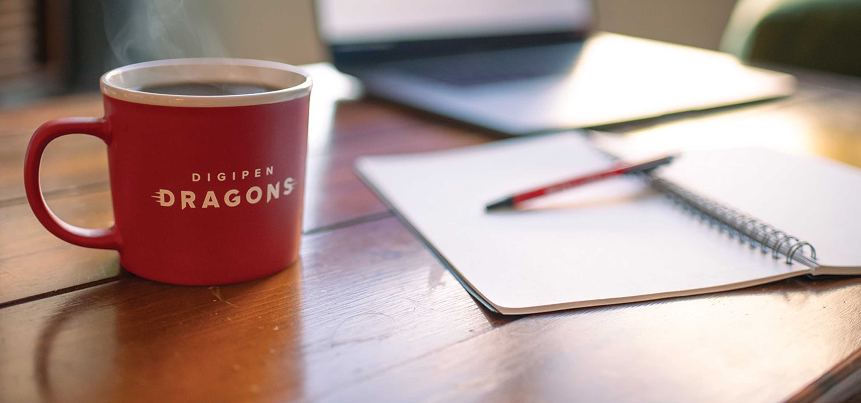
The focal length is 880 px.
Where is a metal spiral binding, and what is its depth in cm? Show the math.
Location: (739, 224)
Edge pixels: (648, 176), (818, 265)
Size in pixels = √((818 − 648)² + (265 − 176)²) = 192 px
Physical size ≈ 9.1 cm
Distance = focal length × physical size ÷ size in pixels = 880 × 9.1 ÷ 192 = 41.7 cm
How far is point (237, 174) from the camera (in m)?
0.347
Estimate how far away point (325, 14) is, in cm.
68.0
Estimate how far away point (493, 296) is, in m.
0.360
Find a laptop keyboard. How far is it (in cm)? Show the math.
Location: (493, 65)
Edge pixels: (398, 69), (575, 59)
Size in pixels = √((575 − 398)² + (69 − 59)²) = 177 px
Physical size ≈ 15.0 cm
Distance = focal length × physical size ÷ size in pixels = 880 × 15.0 ÷ 177 = 74.6 cm
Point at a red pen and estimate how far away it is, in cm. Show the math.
Location: (578, 181)
Edge pixels: (486, 207), (674, 155)
Size in pixels = √((674 − 486)² + (207 − 155)²) = 195 px
Physical size ≈ 10.3 cm
Distance = focal length × physical size ÷ size in pixels = 880 × 10.3 ÷ 195 = 46.5 cm
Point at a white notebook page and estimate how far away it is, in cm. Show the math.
Location: (560, 230)
Edge pixels: (361, 171), (805, 271)
Size in pixels = √((805 − 361)² + (271 − 171)²) = 455 px
Physical size ≈ 21.8 cm
Distance = focal length × physical size ÷ size in pixels = 880 × 21.8 ÷ 455 = 42.2 cm
